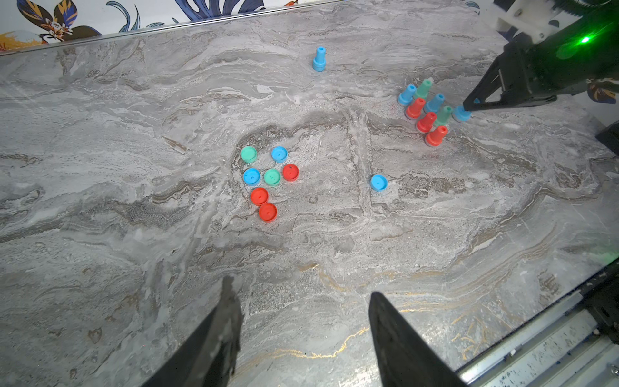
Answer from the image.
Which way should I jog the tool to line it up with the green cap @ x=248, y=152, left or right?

Left.

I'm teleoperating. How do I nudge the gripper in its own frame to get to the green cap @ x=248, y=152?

3.6 inches left, 1.3 inches down, 10.9 inches forward.

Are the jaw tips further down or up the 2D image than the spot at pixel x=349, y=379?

Up.

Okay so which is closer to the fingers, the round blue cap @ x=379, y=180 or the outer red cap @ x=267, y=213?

The outer red cap.

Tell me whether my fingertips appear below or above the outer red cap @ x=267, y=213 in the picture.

Below.

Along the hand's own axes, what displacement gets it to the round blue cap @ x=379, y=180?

4.8 inches right, 2.7 inches down, 10.0 inches forward.

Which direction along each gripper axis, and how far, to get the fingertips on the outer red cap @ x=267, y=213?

2.1 inches left, 3.7 inches down, 8.0 inches forward.

